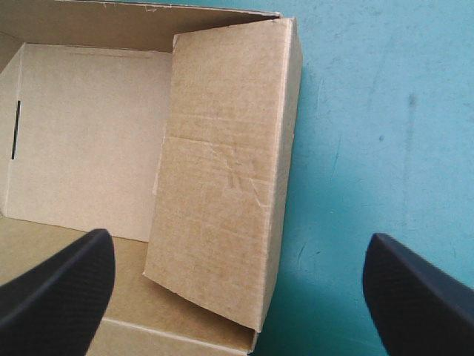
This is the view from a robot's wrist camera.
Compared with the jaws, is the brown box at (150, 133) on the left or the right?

left

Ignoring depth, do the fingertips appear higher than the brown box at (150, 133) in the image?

no

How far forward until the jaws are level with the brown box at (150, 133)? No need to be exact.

23 cm

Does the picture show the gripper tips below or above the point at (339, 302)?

above

